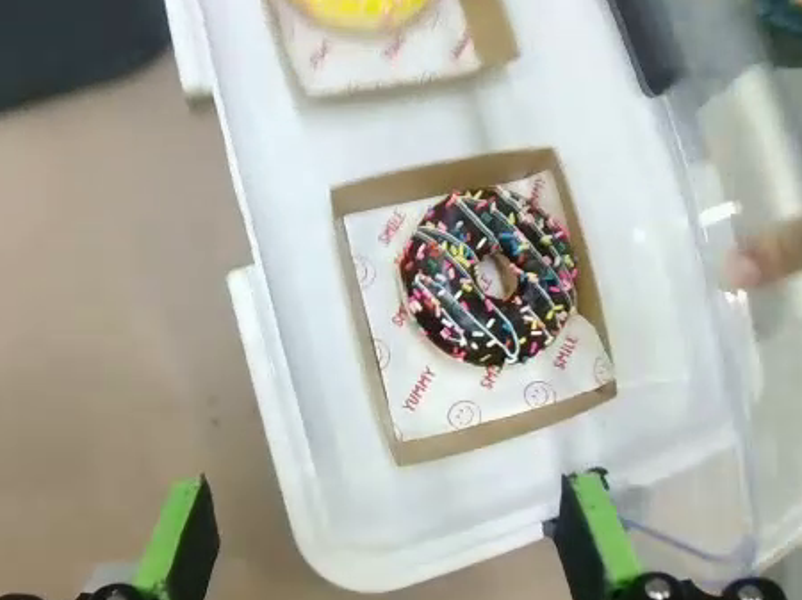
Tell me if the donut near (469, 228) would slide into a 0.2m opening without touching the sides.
Yes.
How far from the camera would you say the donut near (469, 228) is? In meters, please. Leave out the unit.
0.313
